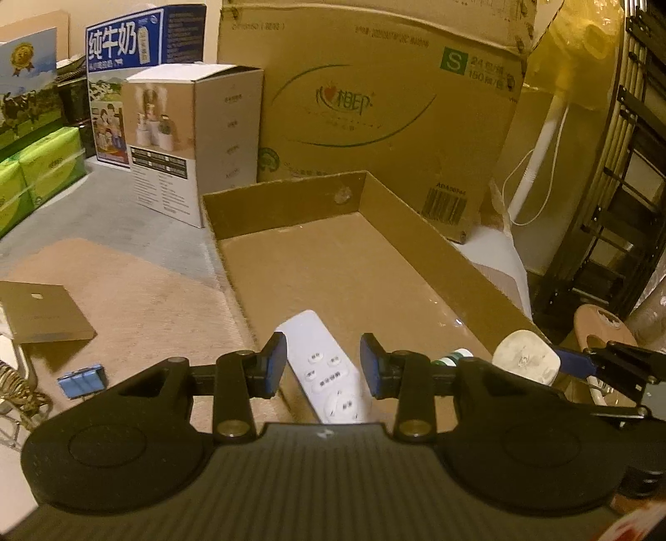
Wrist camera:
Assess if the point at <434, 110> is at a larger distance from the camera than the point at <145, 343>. Yes.
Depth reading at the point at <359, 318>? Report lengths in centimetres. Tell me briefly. Somewhere near 29.2 cm.
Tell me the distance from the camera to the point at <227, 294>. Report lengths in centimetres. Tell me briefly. Roughly 26.2 cm from the viewpoint.
